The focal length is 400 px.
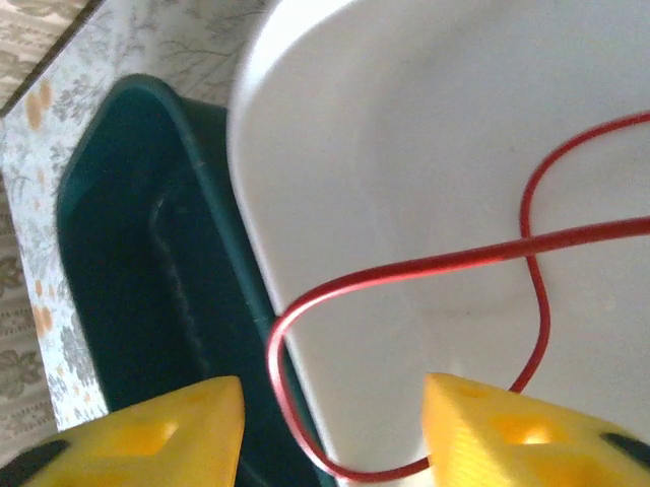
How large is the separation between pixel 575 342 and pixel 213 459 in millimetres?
124

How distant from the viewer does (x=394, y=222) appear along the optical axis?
0.170 meters

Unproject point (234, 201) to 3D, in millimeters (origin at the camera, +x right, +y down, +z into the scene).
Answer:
(-34, -15, 144)

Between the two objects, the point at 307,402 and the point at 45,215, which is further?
the point at 45,215

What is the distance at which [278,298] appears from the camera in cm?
13.1

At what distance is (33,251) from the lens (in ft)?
1.570

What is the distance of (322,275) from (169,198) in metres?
0.167

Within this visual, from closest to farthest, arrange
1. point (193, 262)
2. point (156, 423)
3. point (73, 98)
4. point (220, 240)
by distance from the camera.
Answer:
point (156, 423), point (220, 240), point (193, 262), point (73, 98)

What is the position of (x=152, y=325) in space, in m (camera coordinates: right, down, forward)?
(-0.118, 0.055, 0.265)

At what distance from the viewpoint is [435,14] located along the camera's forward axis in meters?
0.146

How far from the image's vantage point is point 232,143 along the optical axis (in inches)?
5.28

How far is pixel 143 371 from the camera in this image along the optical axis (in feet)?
0.820

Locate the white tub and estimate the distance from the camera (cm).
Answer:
[427, 132], 15.7 cm

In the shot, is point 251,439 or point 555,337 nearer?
point 555,337

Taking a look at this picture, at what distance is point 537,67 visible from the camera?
13.0cm

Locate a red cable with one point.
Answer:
(406, 269)

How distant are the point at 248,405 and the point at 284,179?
0.562 feet

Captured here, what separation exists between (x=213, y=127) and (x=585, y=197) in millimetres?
137

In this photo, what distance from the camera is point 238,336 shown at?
0.247 m
